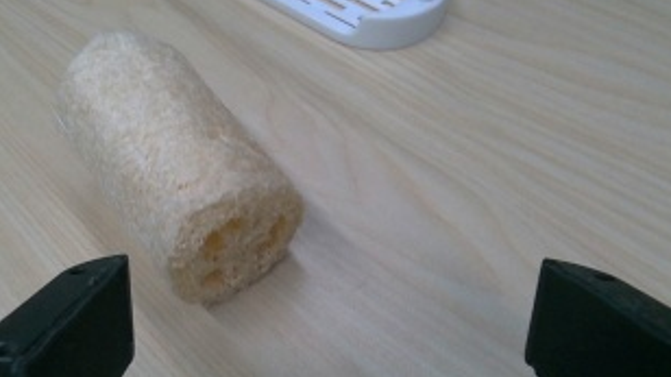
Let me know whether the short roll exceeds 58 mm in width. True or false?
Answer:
False.
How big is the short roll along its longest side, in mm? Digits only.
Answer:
91
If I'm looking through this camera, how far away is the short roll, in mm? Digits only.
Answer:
120
